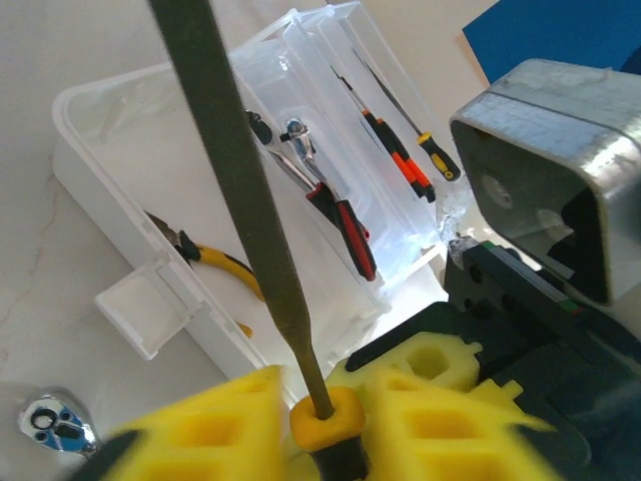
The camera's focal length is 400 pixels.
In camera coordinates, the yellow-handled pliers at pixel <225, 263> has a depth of 33 cm.
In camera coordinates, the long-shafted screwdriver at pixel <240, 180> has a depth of 6 cm.
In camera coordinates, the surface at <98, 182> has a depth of 23 cm.
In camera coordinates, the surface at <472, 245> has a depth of 14 cm.
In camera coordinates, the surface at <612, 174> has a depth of 7 cm.
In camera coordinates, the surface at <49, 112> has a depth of 29 cm.
